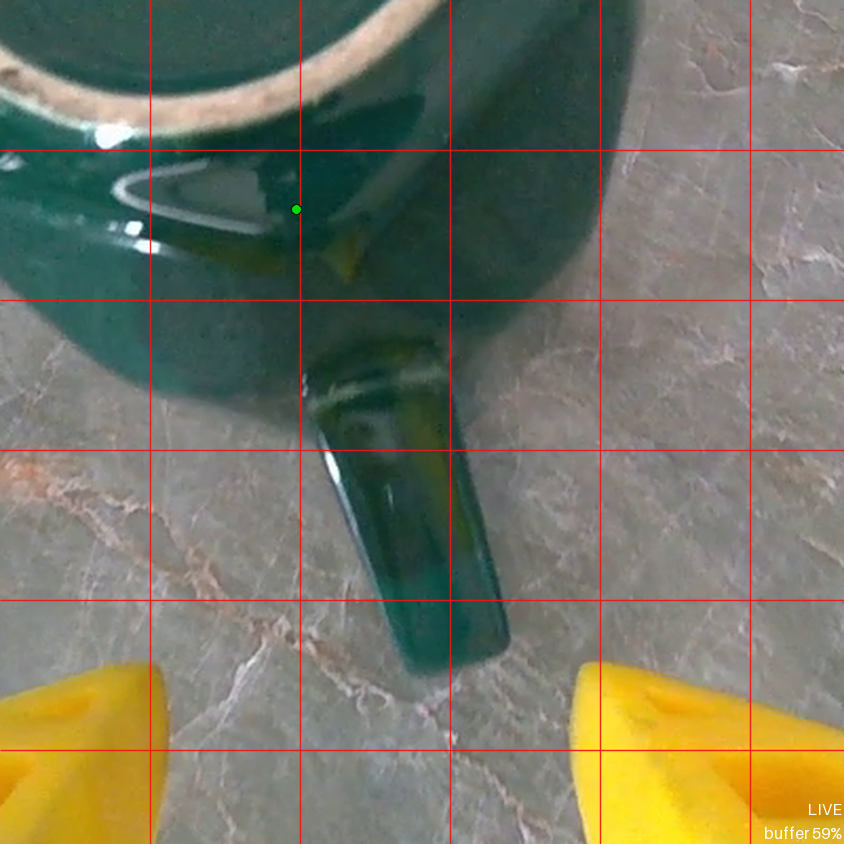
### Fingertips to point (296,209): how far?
0.060 meters.

